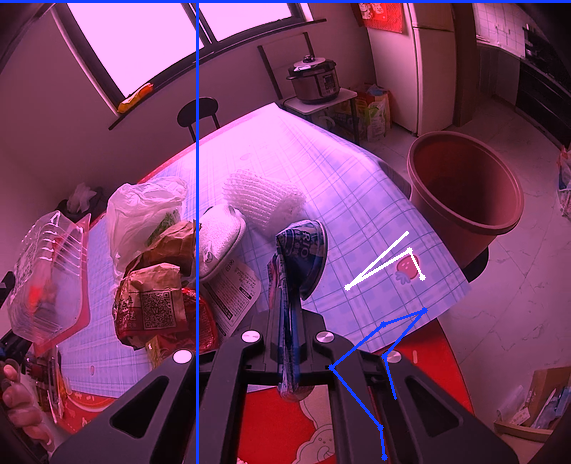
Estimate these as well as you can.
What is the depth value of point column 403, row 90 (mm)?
1095 mm
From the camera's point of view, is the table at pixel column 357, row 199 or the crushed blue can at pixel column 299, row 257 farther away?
the table
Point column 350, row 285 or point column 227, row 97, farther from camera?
point column 227, row 97
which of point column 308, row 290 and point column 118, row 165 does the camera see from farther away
point column 118, row 165
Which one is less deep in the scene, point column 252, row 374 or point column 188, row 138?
point column 252, row 374
